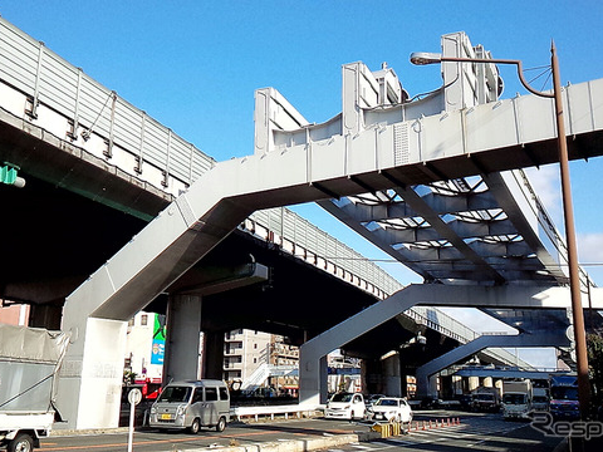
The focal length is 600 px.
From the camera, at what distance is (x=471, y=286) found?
4240 cm

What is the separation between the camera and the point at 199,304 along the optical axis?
1465 inches

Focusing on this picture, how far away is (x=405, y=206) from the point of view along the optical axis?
30.8 metres

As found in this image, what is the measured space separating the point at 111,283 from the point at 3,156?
23.5ft

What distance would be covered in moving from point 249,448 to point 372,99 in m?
13.2

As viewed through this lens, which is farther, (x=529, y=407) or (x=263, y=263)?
(x=529, y=407)

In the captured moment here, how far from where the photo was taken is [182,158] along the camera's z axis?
1020 inches

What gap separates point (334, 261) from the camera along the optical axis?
42807 millimetres

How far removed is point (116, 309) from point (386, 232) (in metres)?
17.5

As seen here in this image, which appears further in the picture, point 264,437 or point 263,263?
point 263,263

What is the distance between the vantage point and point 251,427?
28.3 metres

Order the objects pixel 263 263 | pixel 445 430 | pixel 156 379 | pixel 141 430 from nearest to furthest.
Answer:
pixel 141 430 → pixel 445 430 → pixel 263 263 → pixel 156 379

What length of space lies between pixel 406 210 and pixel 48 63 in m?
18.5

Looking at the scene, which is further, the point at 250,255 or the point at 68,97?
the point at 250,255

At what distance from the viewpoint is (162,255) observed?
916 inches

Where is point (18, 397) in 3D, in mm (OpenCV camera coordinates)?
(-6504, 3937, 13612)

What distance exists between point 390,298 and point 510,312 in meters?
23.5

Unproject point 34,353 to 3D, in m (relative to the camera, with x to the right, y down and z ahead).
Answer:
(-6.59, 3.15, 14.66)

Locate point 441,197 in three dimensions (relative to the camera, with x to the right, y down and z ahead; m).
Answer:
(6.63, -1.34, 28.69)

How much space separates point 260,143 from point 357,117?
4.08 m

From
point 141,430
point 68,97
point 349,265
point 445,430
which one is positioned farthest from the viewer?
point 349,265

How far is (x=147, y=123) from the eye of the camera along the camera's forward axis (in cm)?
2324

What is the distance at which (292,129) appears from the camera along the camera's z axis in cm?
2366
